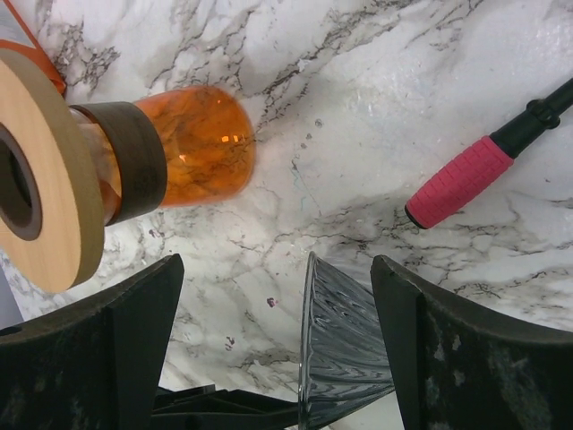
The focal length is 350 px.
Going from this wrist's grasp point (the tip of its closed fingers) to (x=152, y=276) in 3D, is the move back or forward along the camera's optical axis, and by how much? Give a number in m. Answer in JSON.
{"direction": "back", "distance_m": 0.030}

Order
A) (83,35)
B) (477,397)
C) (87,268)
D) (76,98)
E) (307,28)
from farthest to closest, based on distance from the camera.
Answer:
(76,98), (83,35), (307,28), (87,268), (477,397)

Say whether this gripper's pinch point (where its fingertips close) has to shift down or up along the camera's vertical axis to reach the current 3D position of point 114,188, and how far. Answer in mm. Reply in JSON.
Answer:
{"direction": "up", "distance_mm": 35}

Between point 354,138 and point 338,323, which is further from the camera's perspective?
point 354,138

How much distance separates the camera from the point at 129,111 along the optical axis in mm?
197

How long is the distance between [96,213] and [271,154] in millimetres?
133

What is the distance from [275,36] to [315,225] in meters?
0.128

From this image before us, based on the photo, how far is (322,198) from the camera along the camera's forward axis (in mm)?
242

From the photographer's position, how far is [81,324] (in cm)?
8.0

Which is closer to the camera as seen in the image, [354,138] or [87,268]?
[87,268]

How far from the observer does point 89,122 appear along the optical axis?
0.583 ft

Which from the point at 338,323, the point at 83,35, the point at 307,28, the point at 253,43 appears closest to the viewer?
the point at 338,323

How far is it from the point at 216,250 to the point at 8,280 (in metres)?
0.596

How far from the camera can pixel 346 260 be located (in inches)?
9.71

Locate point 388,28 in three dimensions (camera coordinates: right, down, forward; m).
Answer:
(0.054, -0.103, 0.189)

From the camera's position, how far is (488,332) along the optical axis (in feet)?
0.215

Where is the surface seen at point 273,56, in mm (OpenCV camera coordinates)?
(-10, -106, 231)

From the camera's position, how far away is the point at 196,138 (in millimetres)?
222

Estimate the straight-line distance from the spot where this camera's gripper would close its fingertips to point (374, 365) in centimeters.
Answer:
8.9

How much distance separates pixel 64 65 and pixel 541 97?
418mm

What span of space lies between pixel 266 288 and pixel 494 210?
182 millimetres

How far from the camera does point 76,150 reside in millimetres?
141

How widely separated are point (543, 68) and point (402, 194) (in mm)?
90

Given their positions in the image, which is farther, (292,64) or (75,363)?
(292,64)

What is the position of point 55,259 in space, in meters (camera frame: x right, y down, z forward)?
(-0.113, 0.020, 0.168)

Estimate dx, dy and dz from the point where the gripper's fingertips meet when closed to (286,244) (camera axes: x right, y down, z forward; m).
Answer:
(0.004, 0.001, 0.122)

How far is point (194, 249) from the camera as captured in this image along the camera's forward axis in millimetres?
334
